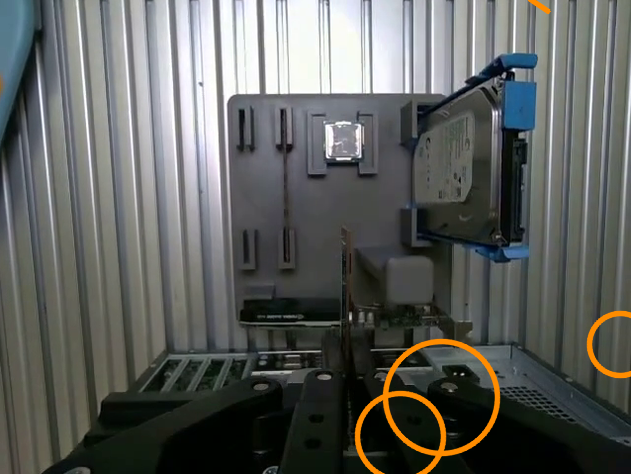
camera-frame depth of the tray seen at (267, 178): 36 cm.
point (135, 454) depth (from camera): 8 cm.
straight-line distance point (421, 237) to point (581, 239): 18 cm.
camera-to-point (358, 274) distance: 37 cm.
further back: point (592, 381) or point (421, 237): Point (592, 381).
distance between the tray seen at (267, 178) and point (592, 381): 40 cm.
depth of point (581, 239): 39 cm.
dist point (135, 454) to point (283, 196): 29 cm.
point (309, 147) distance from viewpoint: 35 cm.
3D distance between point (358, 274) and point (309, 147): 13 cm.
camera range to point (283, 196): 36 cm.
